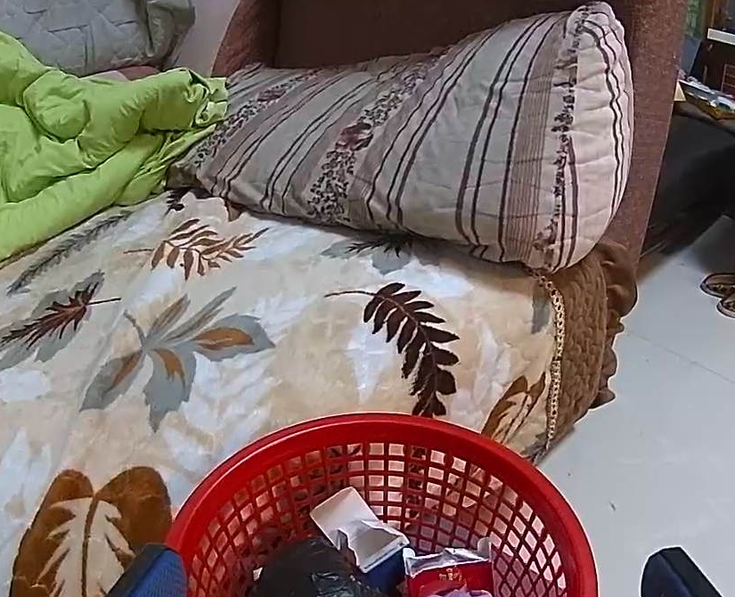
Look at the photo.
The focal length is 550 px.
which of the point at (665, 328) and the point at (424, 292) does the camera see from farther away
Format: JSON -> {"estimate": "point at (665, 328)"}
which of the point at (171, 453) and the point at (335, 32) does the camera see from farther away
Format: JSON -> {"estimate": "point at (335, 32)"}
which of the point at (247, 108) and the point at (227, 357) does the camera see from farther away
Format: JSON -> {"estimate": "point at (247, 108)"}
